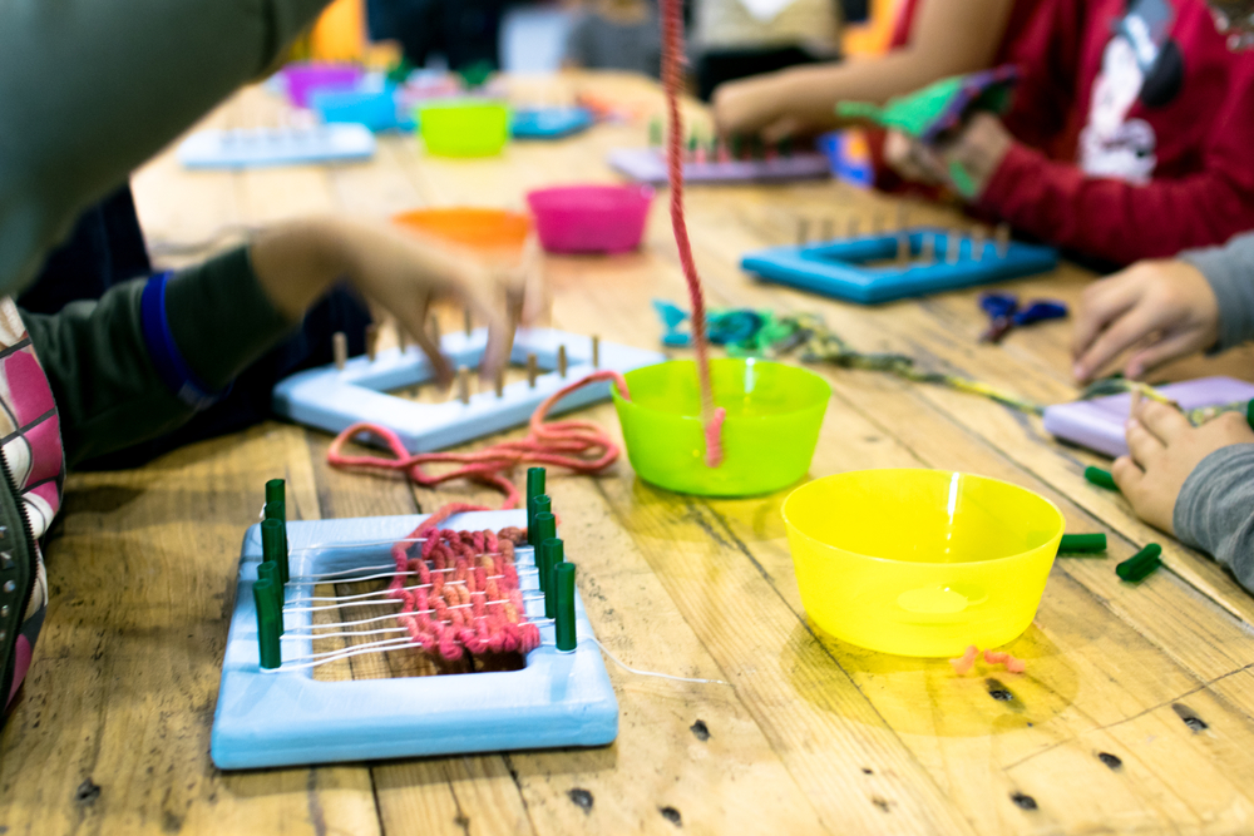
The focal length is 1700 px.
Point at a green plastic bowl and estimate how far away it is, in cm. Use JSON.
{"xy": [746, 429], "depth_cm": 90.0}
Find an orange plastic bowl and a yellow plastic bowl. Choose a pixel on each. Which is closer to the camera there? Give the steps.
Orange plastic bowl: at (470, 226), depth: about 128.1 cm
Yellow plastic bowl: at (922, 558), depth: about 85.0 cm
Comparison: 85.0 < 128.1
Closer to the camera: yellow plastic bowl
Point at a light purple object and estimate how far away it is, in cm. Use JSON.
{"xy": [717, 171], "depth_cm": 168.2}
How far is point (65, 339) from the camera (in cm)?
88.7
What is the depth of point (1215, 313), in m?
1.05
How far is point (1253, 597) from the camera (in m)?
0.83
